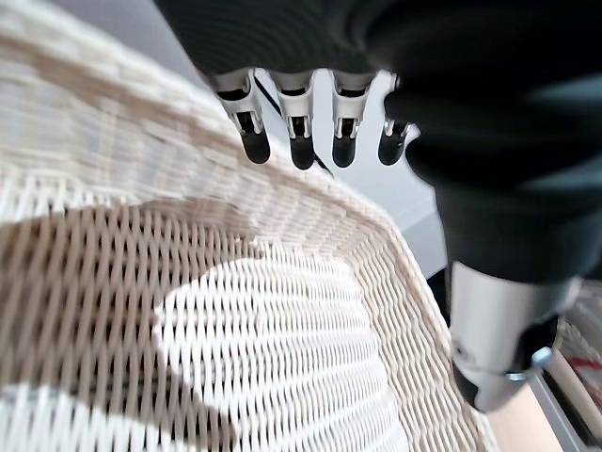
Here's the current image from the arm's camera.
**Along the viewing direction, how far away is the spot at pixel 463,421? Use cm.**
23

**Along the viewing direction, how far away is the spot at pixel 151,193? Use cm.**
17

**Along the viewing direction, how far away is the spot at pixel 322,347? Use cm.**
21

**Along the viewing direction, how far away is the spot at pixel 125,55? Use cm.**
13

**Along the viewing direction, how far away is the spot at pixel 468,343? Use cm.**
8

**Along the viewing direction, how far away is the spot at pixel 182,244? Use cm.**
17

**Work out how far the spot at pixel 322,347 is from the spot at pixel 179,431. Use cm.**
11

